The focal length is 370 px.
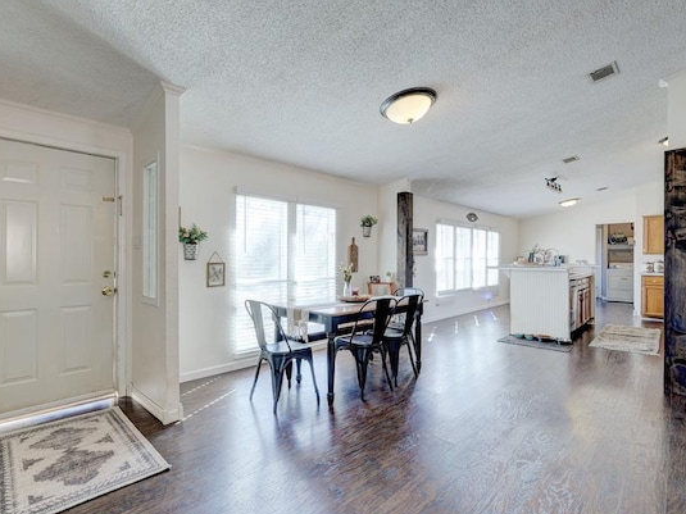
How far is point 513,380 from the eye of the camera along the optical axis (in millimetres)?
3753

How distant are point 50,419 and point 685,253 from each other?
5312 mm

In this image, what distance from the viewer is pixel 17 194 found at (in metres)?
2.62

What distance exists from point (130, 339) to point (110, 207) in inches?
46.2

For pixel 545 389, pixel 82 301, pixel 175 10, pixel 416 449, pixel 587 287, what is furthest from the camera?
pixel 587 287

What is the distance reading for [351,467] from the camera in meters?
2.13

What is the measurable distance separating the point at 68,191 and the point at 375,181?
12.6 ft

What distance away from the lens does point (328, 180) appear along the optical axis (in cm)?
505

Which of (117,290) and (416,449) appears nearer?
(416,449)

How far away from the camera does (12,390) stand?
2600 mm

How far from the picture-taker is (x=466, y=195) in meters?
7.27

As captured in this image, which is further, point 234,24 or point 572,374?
point 572,374

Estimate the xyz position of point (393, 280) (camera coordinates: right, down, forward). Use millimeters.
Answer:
(725, 345, 5576)

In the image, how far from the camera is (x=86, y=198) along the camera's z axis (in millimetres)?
2961

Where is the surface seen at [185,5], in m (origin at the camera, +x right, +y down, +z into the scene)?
(-0.86, -1.36, 1.97)

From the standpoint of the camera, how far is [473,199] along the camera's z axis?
7731 mm

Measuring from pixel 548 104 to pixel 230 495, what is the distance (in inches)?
169

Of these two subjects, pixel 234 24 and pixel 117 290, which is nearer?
pixel 234 24

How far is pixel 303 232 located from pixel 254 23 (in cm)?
271

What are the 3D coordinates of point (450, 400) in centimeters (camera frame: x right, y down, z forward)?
(90, 121, 318)

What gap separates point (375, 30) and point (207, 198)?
222cm

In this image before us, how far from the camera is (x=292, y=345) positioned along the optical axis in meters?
3.12

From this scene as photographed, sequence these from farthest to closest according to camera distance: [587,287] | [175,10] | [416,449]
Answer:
[587,287]
[416,449]
[175,10]
